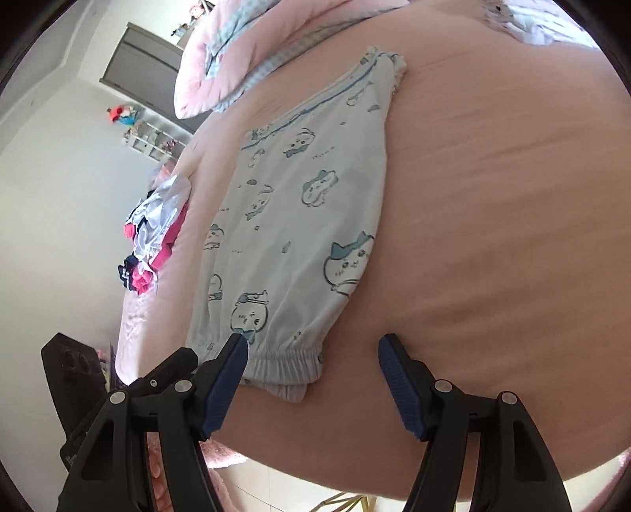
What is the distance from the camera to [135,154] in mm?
1774

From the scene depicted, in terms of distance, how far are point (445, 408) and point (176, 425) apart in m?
0.080

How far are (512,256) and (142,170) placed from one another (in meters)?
2.712

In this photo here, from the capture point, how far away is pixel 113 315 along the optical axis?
1549 millimetres

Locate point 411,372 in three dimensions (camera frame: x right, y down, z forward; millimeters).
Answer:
(37, 38, 82)

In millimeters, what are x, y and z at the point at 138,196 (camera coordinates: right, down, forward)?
(-1688, -719, 1825)

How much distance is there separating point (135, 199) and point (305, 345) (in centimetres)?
249.7

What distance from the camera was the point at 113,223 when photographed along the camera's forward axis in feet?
5.353

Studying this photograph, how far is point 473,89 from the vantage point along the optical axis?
137 mm

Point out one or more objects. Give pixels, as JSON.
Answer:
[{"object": "pink bed", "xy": [493, 220]}]

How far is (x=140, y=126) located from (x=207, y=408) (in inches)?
116.27

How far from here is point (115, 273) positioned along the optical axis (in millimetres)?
1620

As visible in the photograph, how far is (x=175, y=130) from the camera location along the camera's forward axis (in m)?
2.062

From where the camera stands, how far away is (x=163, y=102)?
190.2 centimetres

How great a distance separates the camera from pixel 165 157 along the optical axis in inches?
79.56
